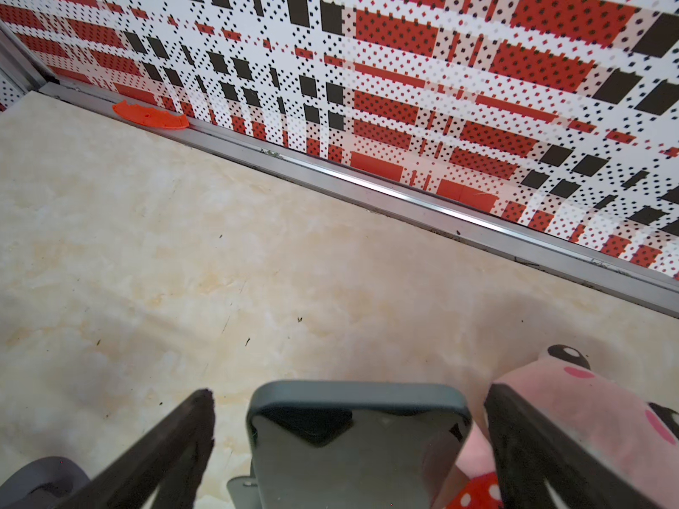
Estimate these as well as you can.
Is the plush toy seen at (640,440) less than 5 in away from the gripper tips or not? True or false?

False

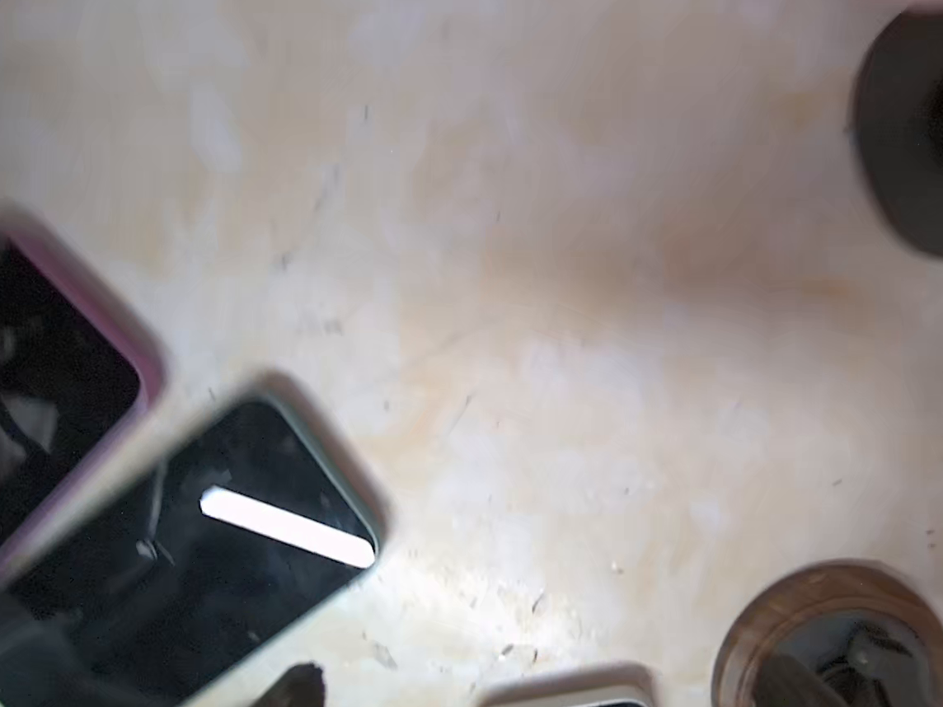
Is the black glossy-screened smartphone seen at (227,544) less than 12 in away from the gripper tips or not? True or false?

True

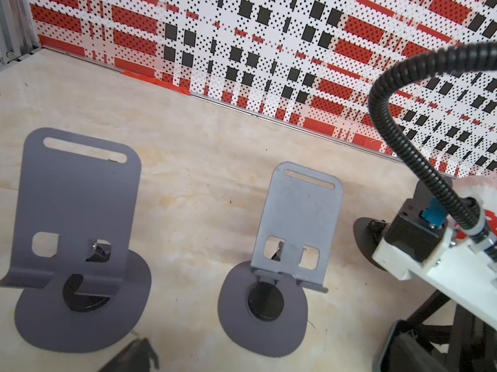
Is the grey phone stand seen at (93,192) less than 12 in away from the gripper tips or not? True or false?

True

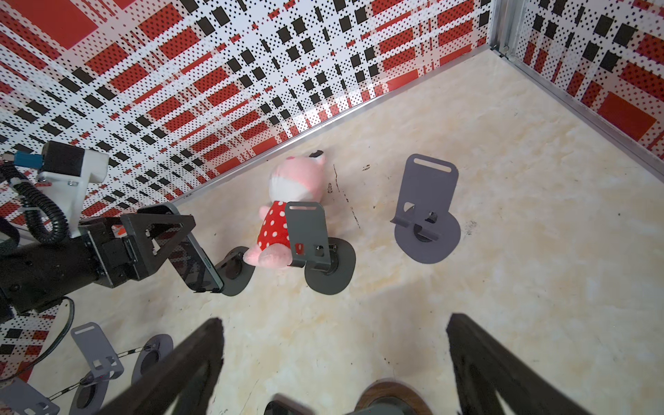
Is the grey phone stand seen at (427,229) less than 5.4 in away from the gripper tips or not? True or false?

False

